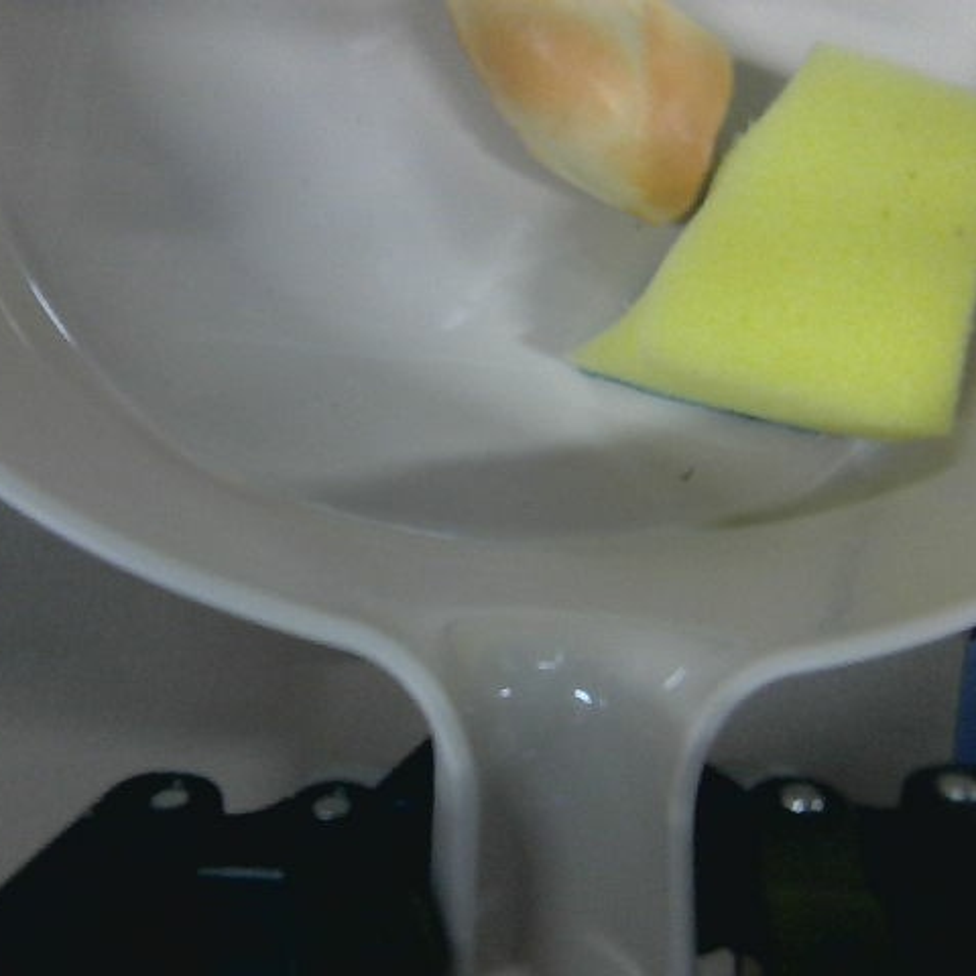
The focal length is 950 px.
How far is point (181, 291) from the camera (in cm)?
17.9
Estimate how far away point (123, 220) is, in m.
0.177
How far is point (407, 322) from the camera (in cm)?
18.5
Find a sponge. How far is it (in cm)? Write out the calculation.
Position in the image: (812, 303)
Edge pixels: (758, 415), (847, 51)
Size in pixels = sqrt((847 - 758)^2 + (415 - 51)^2) = 375 px
True size: about 6.8 cm
Distance = focal length * true size / size in pixels = 950 * 6.8 / 375 = 17.2 cm
